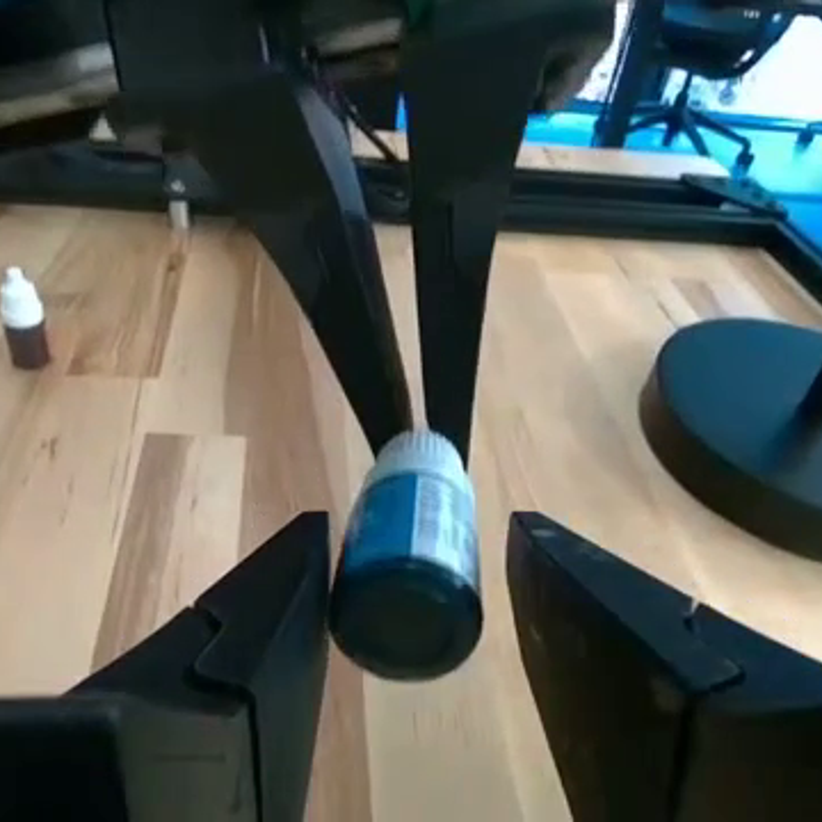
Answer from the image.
Toward which side of the frame must the small dark-bodied bottle at (21, 309) be moved to get to the blue-labelled bottle at (407, 578)? Say left or right.
right
Is the small dark-bodied bottle at (21, 309) closer to the camera or farther from it than the blue-labelled bottle at (407, 578)?
farther
Vertical direction only, in the image: which way is the blue-labelled bottle at (407, 578) from the small dark-bodied bottle at (21, 309), up or down?
down
